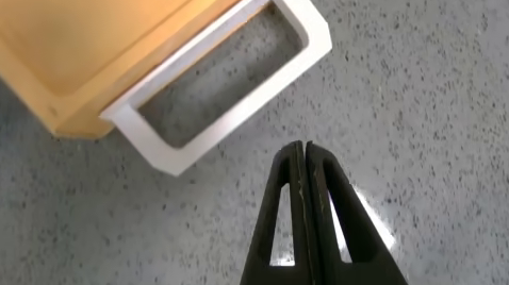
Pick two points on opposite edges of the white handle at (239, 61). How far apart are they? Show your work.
Actual span: about 14.4 cm
Edge pixels: (135, 147), (311, 4)
Span in pixels = sqrt((311 - 135)^2 + (147 - 4)^2) = 227 px
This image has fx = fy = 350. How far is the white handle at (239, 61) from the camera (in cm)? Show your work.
Depth = focal length * actual span / span in pixels = 350 * 14.4 / 227 = 22.2 cm
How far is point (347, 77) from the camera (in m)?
0.27
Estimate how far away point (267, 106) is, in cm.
26.4
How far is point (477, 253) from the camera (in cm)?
29.6
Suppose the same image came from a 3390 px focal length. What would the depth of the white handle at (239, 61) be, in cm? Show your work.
Depth = focal length * actual span / span in pixels = 3390 * 14.4 / 227 = 215.0 cm
